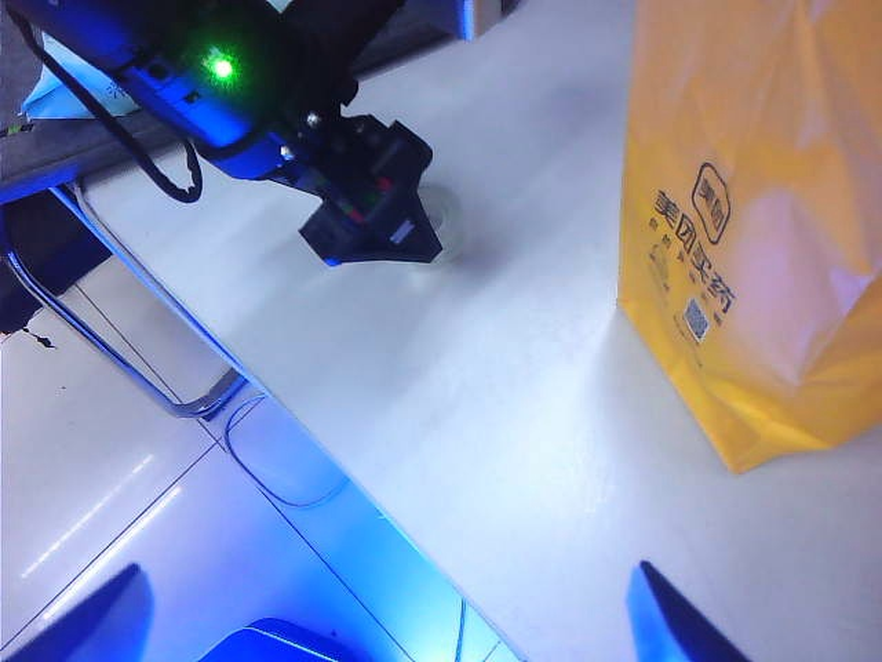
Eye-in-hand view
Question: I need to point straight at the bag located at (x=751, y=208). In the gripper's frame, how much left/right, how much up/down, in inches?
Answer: Shift 3.3 in to the right and 0.9 in up.

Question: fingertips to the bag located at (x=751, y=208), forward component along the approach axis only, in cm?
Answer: About 9.2 cm.

